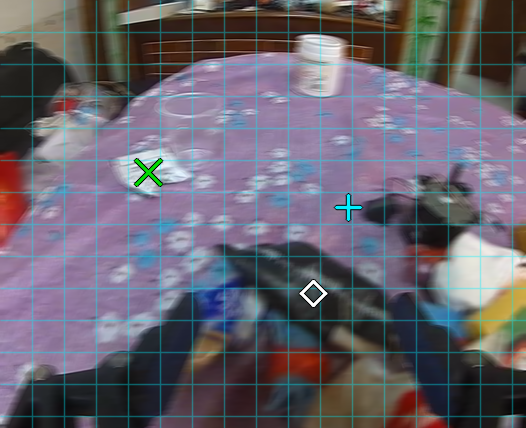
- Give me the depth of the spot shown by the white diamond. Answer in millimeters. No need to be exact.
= 180
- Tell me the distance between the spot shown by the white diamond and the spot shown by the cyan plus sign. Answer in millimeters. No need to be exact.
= 147
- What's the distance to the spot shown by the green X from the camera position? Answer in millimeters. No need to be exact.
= 321
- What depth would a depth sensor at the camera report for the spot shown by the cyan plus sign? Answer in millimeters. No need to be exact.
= 304
